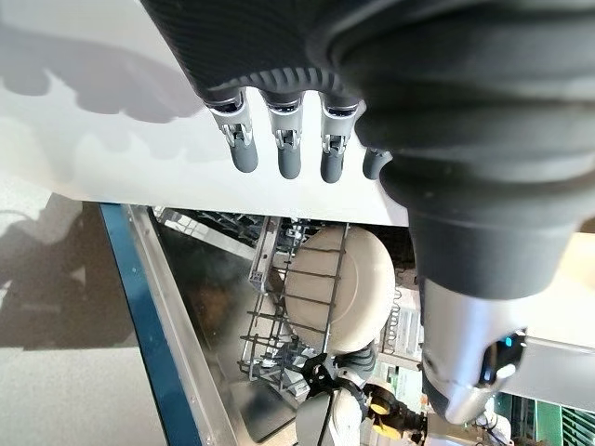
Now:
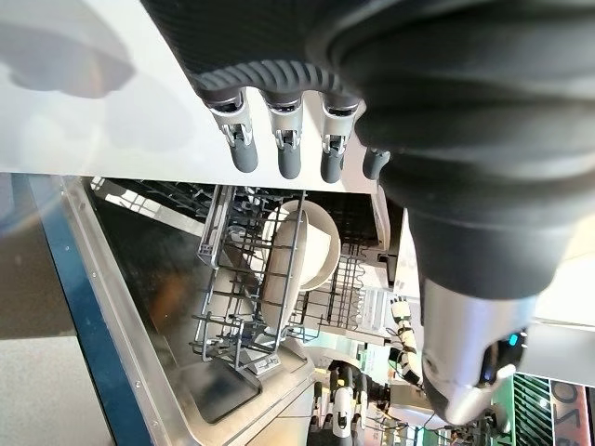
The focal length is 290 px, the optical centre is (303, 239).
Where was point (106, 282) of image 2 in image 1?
[167, 302]
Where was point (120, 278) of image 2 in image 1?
[178, 297]
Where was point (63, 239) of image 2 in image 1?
[131, 261]
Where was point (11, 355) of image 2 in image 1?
[72, 363]
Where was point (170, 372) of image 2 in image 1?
[221, 387]
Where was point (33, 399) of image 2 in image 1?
[88, 405]
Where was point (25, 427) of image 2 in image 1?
[79, 433]
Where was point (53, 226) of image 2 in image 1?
[122, 249]
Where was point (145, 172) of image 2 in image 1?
[206, 204]
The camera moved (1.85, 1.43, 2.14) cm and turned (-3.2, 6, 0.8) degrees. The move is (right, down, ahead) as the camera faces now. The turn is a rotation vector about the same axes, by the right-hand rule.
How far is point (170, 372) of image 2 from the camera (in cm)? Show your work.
Same point in image 1: (221, 387)
Lens distortion: small
Without the rotation = (221, 387) rotated by (3.2, -6, -0.8) degrees = (192, 373)
Parallax in x = 192 − 170 = 22 px
Pixels from centre = 192 − 303 = -111 px
Depth = (focal length × move right − pixels from centre × move ahead) / parallax = (290 × 1.85 − (-111) × 2.14) / 22 = (536.5 − (-237.54)) / 22 = 774.04 / 22 = 35.2 cm
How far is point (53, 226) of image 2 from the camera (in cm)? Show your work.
Same point in image 1: (122, 249)
Lens distortion: small
Without the rotation = (122, 249) rotated by (3.2, -6, -0.8) degrees = (77, 236)
Parallax in x = 77 − 53 = 24 px
Pixels from centre = 77 − 303 = -226 px
Depth = (focal length × move right − pixels from centre × move ahead) / parallax = (290 × 1.85 − (-226) × 2.14) / 24 = (536.5 − (-483.64)) / 24 = 1020.14 / 24 = 42.5 cm
